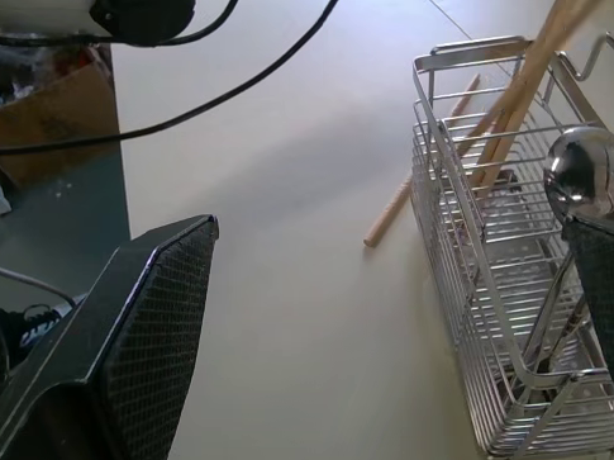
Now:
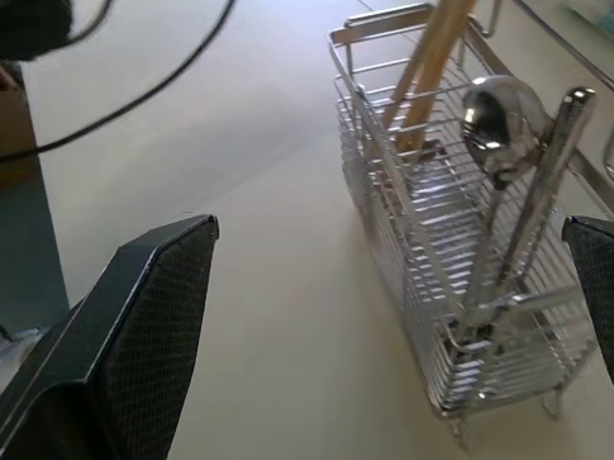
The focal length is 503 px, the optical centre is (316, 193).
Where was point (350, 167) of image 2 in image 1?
[418, 189]
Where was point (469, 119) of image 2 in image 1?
[553, 168]
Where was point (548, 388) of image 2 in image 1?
[603, 449]
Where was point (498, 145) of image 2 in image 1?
[581, 198]
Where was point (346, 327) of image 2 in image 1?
[398, 350]
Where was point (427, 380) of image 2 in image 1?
[475, 417]
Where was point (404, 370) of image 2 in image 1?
[452, 403]
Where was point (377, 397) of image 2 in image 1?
[423, 426]
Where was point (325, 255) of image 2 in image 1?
[385, 274]
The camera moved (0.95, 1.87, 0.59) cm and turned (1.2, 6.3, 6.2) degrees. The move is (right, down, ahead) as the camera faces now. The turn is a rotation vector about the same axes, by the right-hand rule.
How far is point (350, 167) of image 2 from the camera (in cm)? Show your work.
Same point in image 1: (418, 189)
Lens distortion: small
With the camera's turn undone = (418, 189) rotated by (-1.2, -6.3, -6.2) degrees = (361, 192)
Disparity in y = 192 - 167 = 25 px
Pixels from centre = 192 - 193 = -1 px
Depth = (focal length * move down - pixels from centre * move ahead) / disparity = (503 * 1.87 - (-1) * 0.59) / 25 = (940.61 - (-0.59)) / 25 = 941.2 / 25 = 37.6 cm
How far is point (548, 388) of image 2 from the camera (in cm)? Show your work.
Same point in image 1: (603, 449)
Lens distortion: small
With the camera's turn undone = (603, 449) rotated by (-1.2, -6.3, -6.2) degrees = (561, 419)
Disparity in y = 419 - 388 = 31 px
Pixels from centre = 419 - 193 = 226 px
Depth = (focal length * move down - pixels from centre * move ahead) / disparity = (503 * 1.87 - 226 * 0.59) / 31 = (940.61 - 133.34) / 31 = 807.27 / 31 = 26.0 cm
